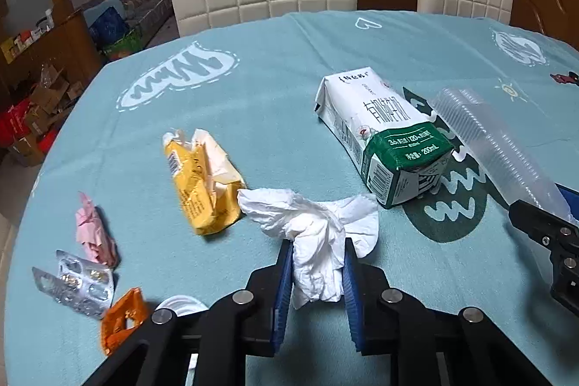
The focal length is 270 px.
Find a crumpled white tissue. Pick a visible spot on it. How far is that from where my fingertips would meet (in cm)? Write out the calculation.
Where the fingertips would meet: pixel (316, 248), depth ~ 13.1 cm
Crumpled white tissue: pixel (316, 231), depth ~ 11.5 cm
Ahead = object depth - fingertip depth = 11.5 - 13.1 = -1.6 cm
Right of the fingertips ~ 0.0 cm
Down from the fingertips ~ -1.2 cm
Total distance = sqrt(ahead**2 + right**2 + down**2) = sqrt((-1.6)**2 + 0.0**2 + (-1.2)**2) = 2.0 cm
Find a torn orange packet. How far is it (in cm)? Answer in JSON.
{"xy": [123, 319], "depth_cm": 10.6}
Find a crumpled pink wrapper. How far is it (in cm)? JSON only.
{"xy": [93, 231], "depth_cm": 12.9}
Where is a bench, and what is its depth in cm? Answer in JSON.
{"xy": [272, 65], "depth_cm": 27.6}
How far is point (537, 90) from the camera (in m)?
0.27
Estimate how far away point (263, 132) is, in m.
0.21
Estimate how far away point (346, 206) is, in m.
0.13
